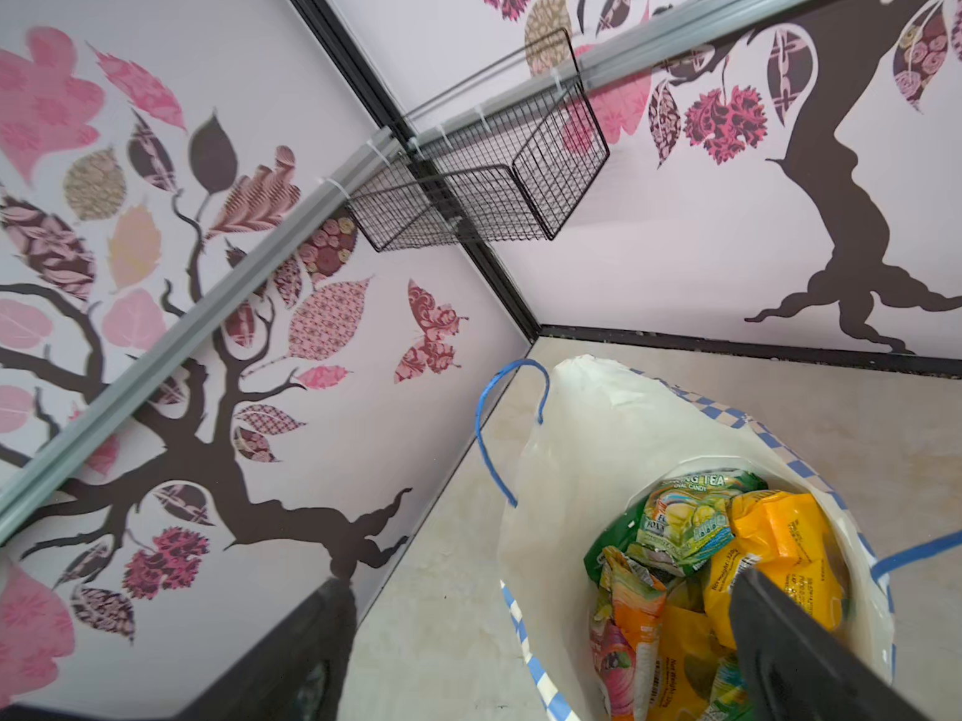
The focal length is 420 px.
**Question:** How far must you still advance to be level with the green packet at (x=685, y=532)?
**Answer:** 262 millimeters

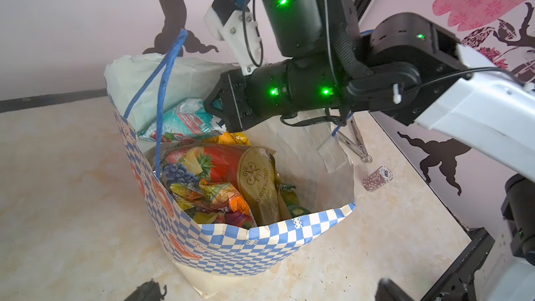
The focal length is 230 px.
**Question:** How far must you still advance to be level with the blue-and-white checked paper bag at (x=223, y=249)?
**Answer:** 113 millimeters

